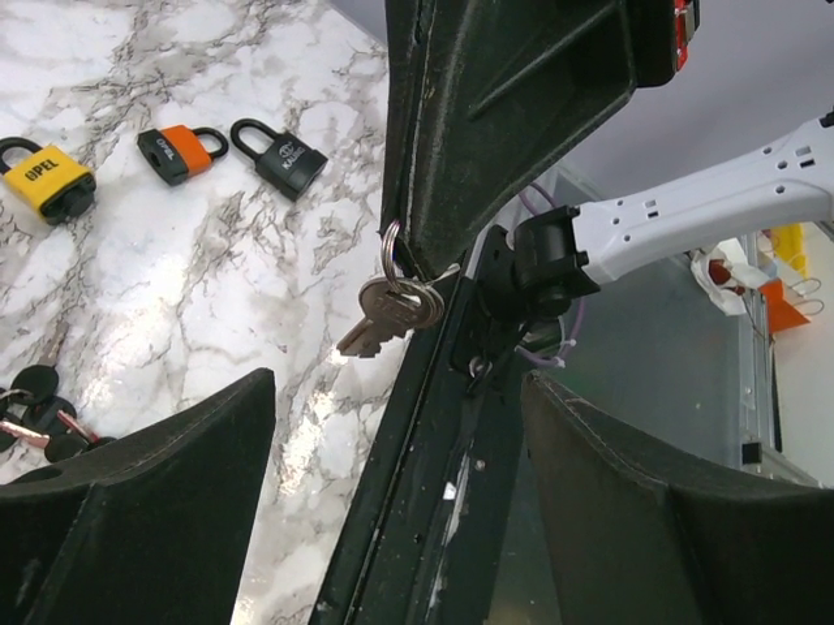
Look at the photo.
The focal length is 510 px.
If the gripper's fingertips are the origin and the axes are the camera's (x right, y down, z forward), what are the key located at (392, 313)'s coordinates in cm? Answer: (0.0, -2.0, -2.5)
I'm trying to figure out where the padlock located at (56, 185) is compared to the tips of the gripper fingers. Can you give me x, y, z in cm? The axes follow the camera: x right, y down, z forward. Answer: (-25.8, -11.6, 21.8)
